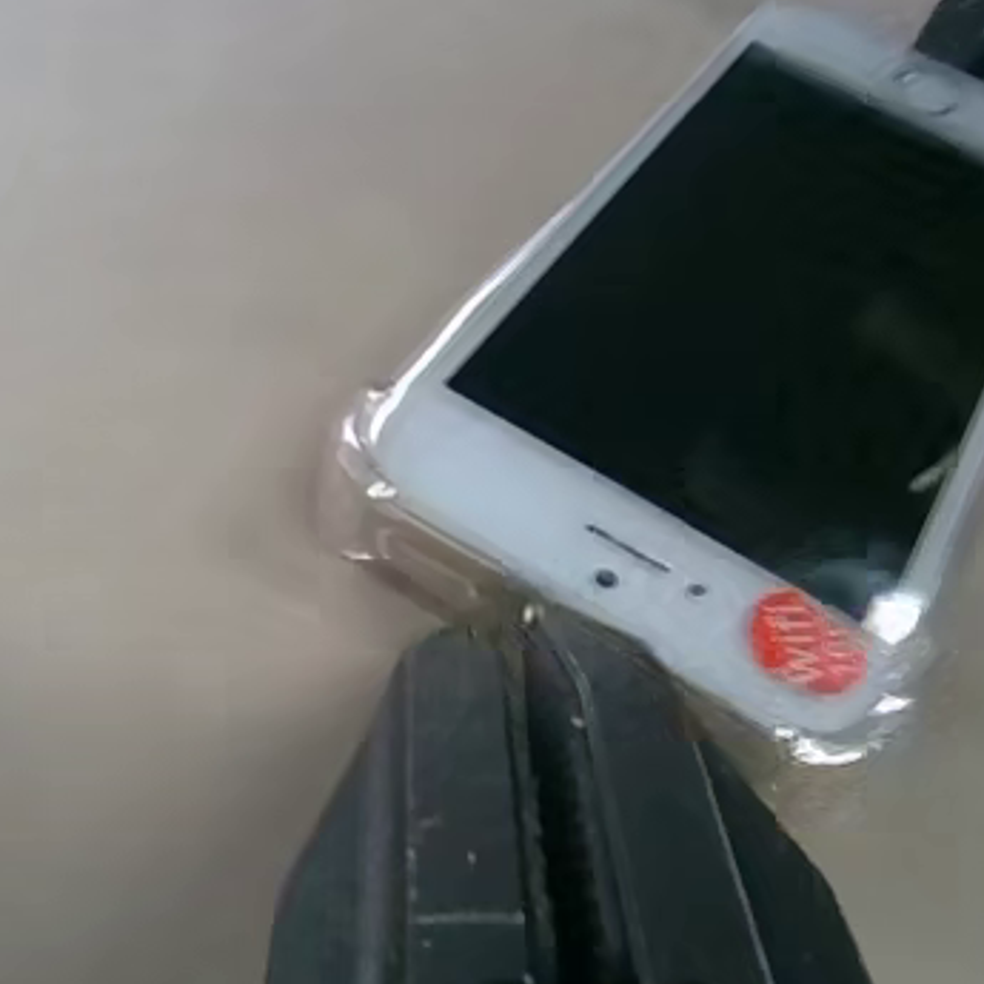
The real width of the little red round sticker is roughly 0.5 inches.
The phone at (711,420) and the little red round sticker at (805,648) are 1.1 inches apart.
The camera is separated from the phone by 4.8 inches.
